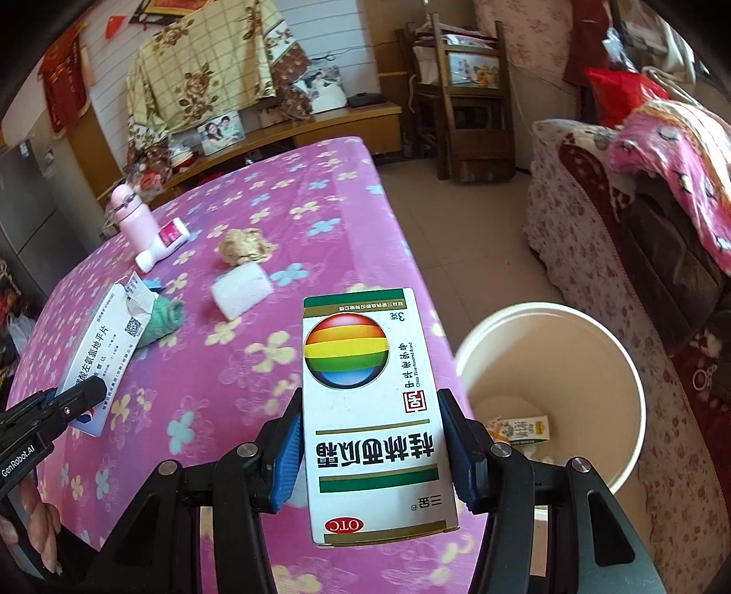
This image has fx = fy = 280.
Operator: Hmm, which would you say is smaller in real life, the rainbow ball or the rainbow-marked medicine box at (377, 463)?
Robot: The rainbow ball.
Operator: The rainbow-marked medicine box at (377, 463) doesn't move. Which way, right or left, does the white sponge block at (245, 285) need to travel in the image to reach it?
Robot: Right.
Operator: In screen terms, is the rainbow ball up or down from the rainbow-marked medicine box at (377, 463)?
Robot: Up.
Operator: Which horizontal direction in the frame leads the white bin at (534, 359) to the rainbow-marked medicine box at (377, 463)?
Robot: Left.
